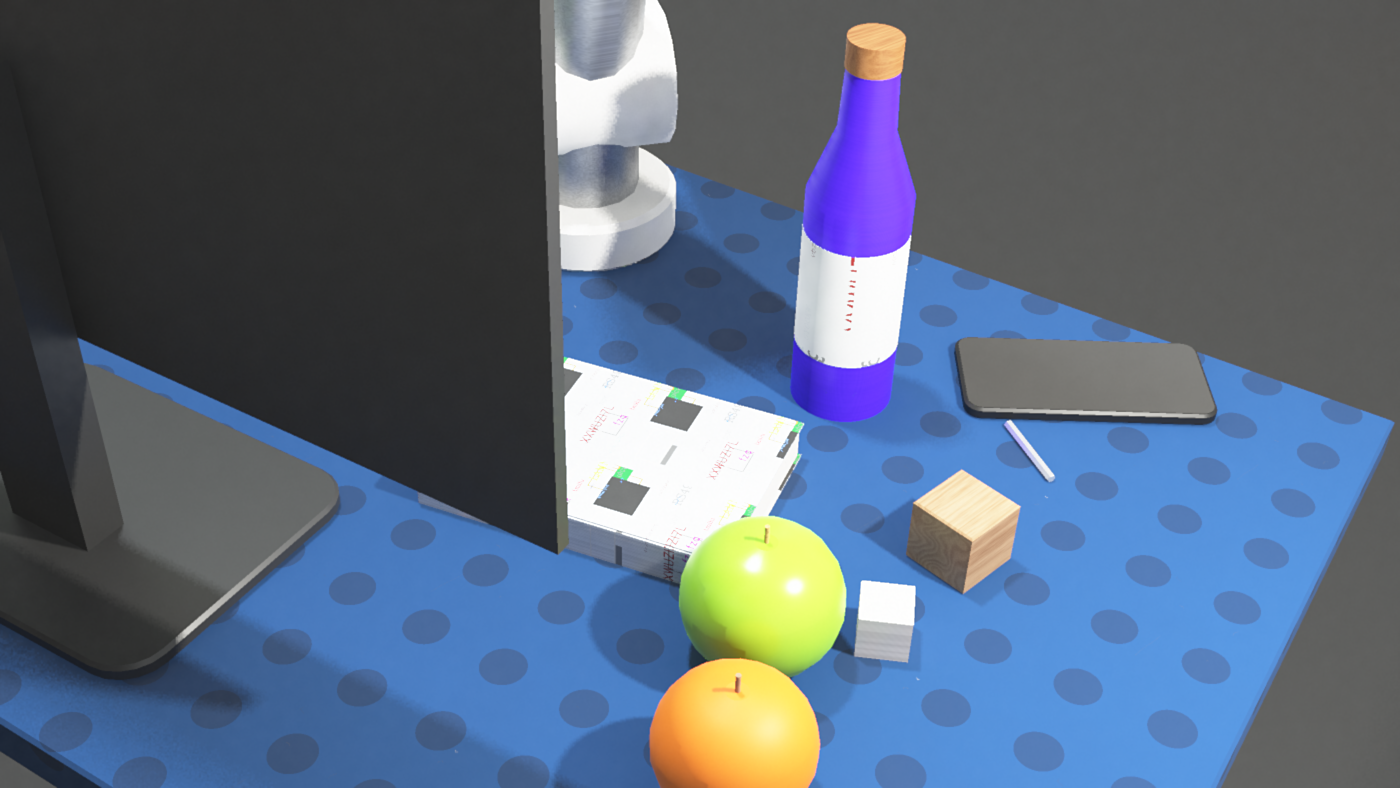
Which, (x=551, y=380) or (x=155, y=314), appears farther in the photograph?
(x=155, y=314)

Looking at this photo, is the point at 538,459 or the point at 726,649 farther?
the point at 726,649

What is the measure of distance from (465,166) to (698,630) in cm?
28.3

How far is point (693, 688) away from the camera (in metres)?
0.743

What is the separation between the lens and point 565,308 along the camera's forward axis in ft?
3.520

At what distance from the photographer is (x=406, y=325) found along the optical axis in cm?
68.4

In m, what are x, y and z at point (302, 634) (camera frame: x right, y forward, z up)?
(-0.198, 0.850, -0.120)

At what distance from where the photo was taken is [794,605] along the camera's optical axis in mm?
790

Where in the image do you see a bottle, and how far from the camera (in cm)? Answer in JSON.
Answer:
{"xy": [855, 241], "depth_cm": 91.5}

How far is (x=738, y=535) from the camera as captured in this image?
81.0 cm

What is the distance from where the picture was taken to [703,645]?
0.807 metres

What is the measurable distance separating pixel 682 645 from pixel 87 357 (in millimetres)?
422

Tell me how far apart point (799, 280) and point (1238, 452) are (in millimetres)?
273

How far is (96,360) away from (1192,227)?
1.803 m

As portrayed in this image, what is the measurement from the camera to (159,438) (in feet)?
3.113

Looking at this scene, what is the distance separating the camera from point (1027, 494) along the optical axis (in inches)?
37.31

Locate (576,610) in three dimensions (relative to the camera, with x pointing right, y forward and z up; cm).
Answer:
(-6.3, 86.9, -11.0)

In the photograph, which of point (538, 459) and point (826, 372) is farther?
point (826, 372)
